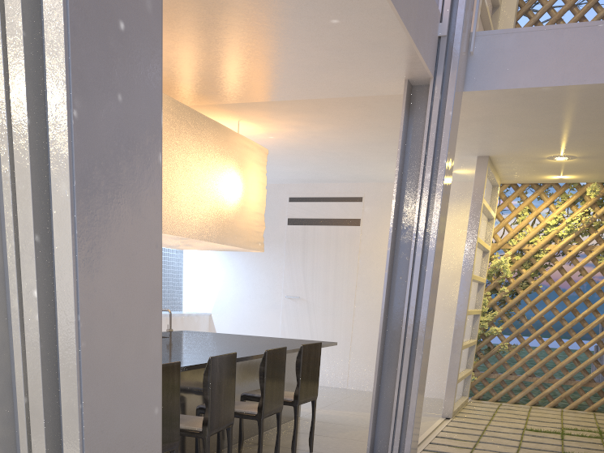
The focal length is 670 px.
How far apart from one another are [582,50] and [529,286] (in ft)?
6.62

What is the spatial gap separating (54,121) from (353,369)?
3898 mm

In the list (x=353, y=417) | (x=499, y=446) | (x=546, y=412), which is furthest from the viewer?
(x=546, y=412)

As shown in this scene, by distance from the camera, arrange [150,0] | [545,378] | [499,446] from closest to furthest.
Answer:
[150,0] < [499,446] < [545,378]

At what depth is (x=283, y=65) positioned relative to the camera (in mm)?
2383

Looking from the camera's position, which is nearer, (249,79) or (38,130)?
(38,130)

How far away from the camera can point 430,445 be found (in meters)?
2.73

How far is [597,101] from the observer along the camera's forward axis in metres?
2.63

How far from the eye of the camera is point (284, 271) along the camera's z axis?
4.61 meters

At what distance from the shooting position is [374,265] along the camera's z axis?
14.5 feet

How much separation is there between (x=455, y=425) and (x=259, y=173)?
1.48 metres

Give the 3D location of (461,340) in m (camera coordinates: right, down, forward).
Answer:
(0.81, 0.54, 3.49)

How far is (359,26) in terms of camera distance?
6.74 ft

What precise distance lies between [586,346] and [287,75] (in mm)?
2589

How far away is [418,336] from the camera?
7.72ft

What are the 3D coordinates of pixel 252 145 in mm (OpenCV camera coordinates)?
(-208, -303, 3128)

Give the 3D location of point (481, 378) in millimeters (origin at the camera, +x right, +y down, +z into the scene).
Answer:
(1130, 891, 4247)

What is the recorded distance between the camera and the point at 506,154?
138 inches

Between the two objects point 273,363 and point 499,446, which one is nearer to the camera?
point 273,363

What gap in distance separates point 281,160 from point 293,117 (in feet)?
3.01

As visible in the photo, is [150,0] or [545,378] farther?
[545,378]

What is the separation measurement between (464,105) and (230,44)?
36.5 inches

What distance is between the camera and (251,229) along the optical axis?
313 centimetres
